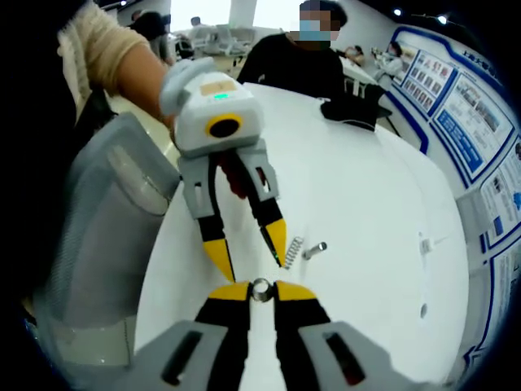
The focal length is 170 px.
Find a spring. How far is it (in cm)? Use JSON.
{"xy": [297, 242], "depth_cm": 25.8}
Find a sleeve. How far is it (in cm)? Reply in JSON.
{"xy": [254, 68], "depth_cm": 69.7}
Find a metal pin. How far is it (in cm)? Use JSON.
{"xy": [321, 248], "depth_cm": 20.4}
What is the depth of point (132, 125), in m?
0.18
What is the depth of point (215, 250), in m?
0.15
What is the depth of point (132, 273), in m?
0.22
